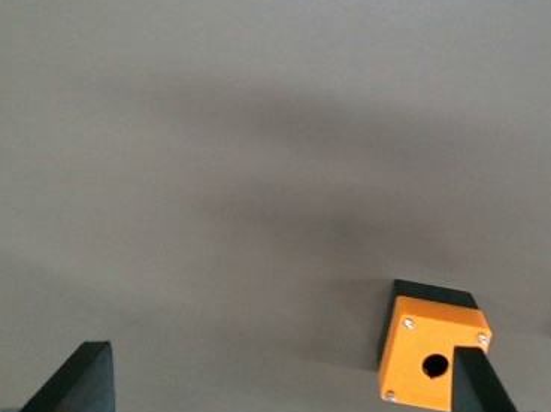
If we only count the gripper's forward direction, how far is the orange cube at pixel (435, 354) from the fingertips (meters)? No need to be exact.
About 0.29 m

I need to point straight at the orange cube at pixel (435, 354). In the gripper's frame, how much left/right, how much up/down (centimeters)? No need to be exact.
10 cm right; 14 cm down

